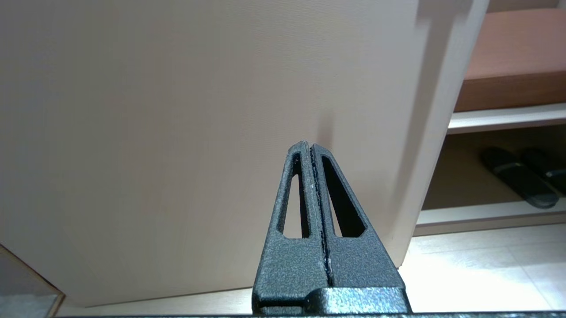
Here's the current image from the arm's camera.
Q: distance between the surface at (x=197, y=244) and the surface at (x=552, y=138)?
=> Approximately 49.6 inches.
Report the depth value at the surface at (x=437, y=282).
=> Approximately 31.8 inches.
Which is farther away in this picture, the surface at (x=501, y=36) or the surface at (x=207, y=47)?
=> The surface at (x=501, y=36).
